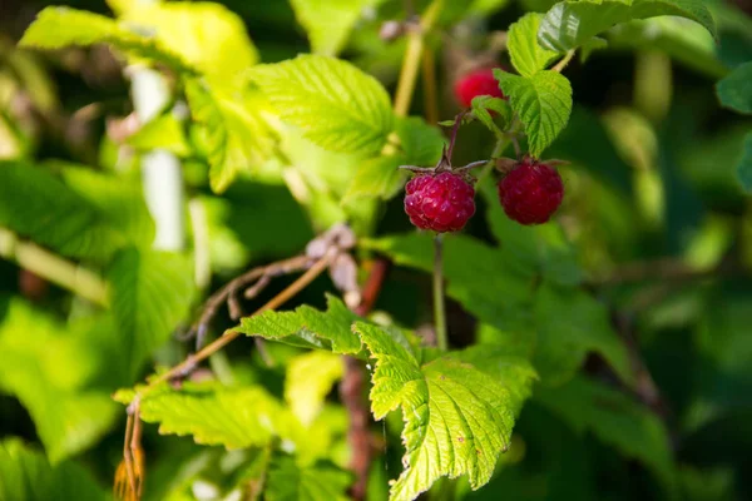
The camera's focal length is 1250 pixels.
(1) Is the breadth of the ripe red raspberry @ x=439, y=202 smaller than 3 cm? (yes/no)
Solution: yes
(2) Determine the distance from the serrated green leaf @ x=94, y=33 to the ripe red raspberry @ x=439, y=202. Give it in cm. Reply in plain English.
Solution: The vector from the serrated green leaf @ x=94, y=33 to the ripe red raspberry @ x=439, y=202 has a length of 11.5 cm.
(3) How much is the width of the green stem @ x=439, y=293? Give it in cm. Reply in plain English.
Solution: The width across the green stem @ x=439, y=293 works out to 0.2 cm.
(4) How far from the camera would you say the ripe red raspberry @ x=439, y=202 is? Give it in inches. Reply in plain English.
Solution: Looking through the camera, the ripe red raspberry @ x=439, y=202 is about 11.1 in away.
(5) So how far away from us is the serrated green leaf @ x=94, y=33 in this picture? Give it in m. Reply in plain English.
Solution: The distance between the lens and the serrated green leaf @ x=94, y=33 is 0.335 m.
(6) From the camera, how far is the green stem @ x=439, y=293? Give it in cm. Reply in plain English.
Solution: The green stem @ x=439, y=293 appears at a camera distance of 31.5 cm.
